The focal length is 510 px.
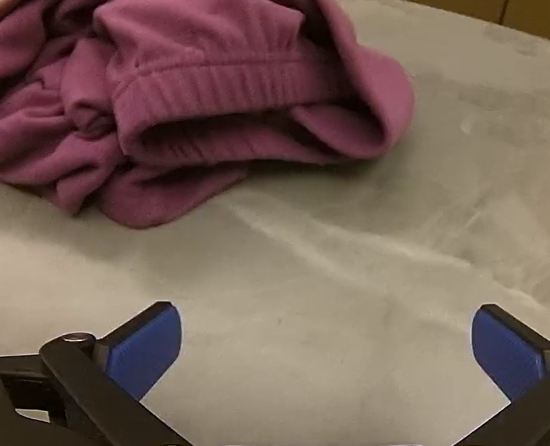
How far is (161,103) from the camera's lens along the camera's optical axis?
189mm

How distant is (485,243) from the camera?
228mm

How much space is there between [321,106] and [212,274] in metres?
0.094

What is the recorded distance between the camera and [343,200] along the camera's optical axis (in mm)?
245

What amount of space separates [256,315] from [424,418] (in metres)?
0.072

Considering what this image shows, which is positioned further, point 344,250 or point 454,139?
point 454,139

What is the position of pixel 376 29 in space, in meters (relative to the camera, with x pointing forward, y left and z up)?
(0.427, -0.088, 0.172)

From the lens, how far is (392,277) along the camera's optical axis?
209 millimetres

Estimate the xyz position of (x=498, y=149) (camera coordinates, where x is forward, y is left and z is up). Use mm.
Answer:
(294, -137, 45)

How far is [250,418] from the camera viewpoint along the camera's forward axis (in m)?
0.158

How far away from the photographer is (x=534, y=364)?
8.9 cm

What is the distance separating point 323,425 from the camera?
15.8cm

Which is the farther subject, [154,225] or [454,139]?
[454,139]

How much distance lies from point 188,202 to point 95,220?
1.72 inches

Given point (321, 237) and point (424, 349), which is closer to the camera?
point (424, 349)

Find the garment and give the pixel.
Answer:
[152,71]

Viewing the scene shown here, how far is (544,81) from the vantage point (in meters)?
0.388

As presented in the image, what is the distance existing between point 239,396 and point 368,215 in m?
0.111
